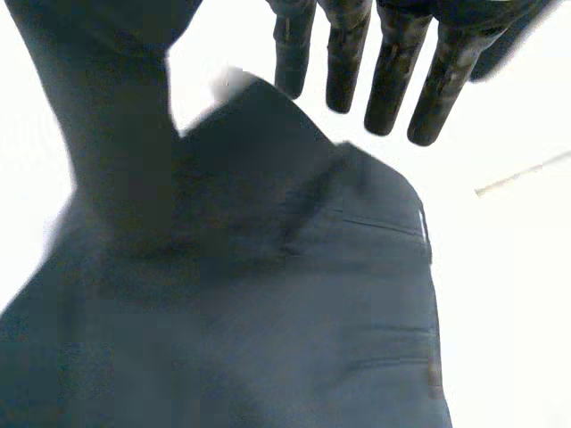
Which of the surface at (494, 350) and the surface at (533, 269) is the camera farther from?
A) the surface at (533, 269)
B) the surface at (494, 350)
A) the surface at (533, 269)

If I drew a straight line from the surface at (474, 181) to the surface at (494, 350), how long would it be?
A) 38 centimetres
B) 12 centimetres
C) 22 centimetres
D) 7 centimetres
A) 38 centimetres

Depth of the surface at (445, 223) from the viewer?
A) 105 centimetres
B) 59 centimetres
B) 59 centimetres

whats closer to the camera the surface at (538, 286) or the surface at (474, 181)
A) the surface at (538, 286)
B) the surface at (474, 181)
A) the surface at (538, 286)

